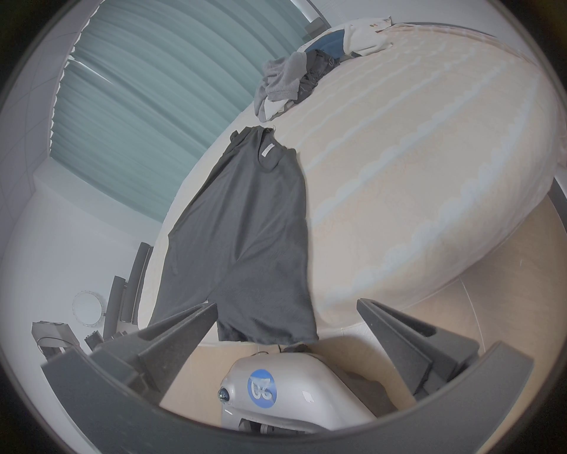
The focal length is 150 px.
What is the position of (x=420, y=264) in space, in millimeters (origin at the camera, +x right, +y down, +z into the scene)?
(105, 28, 90)

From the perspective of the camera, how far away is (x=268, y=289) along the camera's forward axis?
151 millimetres

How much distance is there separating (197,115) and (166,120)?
35.4 centimetres

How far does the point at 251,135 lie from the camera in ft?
1.353

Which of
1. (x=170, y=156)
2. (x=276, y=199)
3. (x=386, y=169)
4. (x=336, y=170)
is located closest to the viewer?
(x=386, y=169)

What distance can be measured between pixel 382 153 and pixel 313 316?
17.4 cm

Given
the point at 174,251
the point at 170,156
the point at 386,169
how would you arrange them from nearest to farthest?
1. the point at 386,169
2. the point at 174,251
3. the point at 170,156

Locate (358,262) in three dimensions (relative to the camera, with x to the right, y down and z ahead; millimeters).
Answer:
(59, 28, 111)

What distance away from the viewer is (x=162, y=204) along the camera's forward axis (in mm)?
1983

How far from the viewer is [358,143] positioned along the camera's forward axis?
154 mm

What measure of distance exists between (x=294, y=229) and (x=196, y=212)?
1.312 ft

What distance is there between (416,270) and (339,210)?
0.274ft

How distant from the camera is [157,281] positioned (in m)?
0.508

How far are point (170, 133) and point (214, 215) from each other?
1763 millimetres

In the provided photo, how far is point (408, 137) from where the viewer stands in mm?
112

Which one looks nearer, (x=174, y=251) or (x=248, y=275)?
(x=248, y=275)

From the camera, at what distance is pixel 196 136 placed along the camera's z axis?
4.577ft

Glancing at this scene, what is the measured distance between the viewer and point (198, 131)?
1.350m

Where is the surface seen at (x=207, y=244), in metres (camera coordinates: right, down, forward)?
(-0.151, 0.035, 0.286)

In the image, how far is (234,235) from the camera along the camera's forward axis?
229 mm

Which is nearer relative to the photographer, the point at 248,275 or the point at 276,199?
the point at 248,275

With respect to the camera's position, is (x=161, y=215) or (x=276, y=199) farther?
(x=161, y=215)

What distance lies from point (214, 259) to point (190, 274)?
0.110 metres
